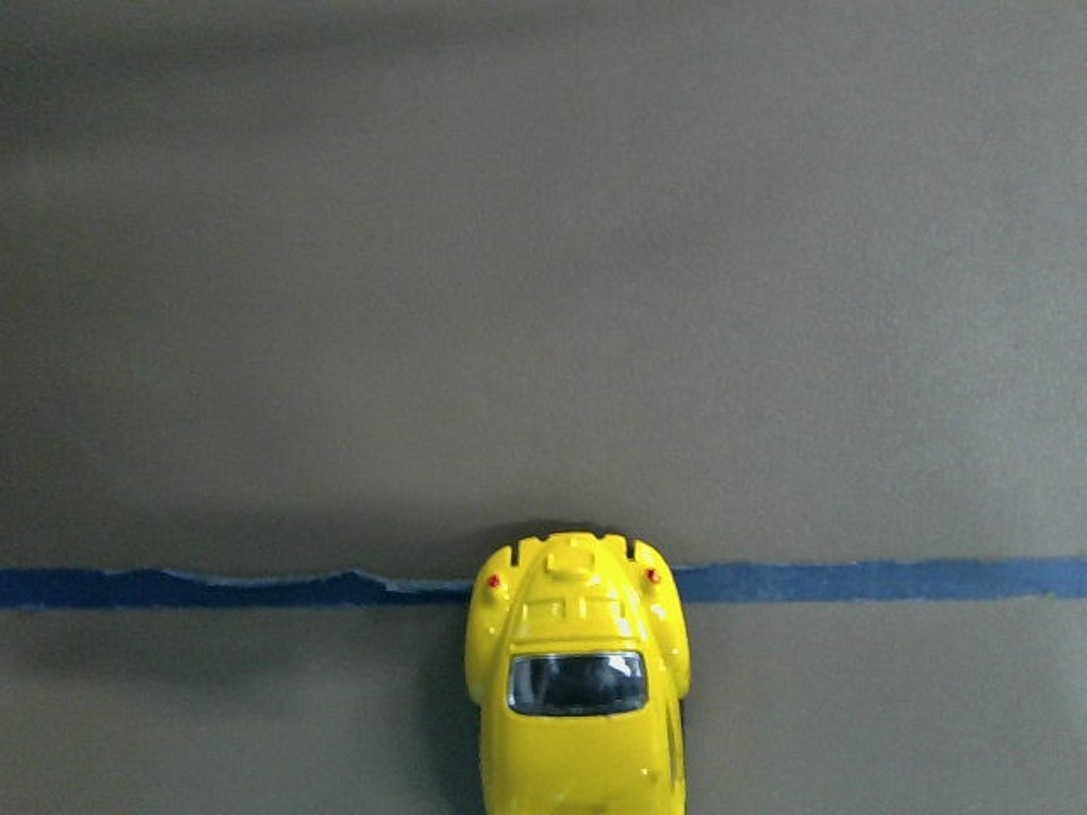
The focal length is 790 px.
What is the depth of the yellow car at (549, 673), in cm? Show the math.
Actual size ≈ 4.5 cm
Endpoints: (466, 673), (688, 673)
Apparent size = 688 − 466 = 222 px
Distance = focal length × actual size ÷ apparent size = 790 × 4.5 ÷ 222 = 16.0 cm
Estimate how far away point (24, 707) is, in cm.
19.0
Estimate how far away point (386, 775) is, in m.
0.190
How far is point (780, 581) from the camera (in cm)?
17.8
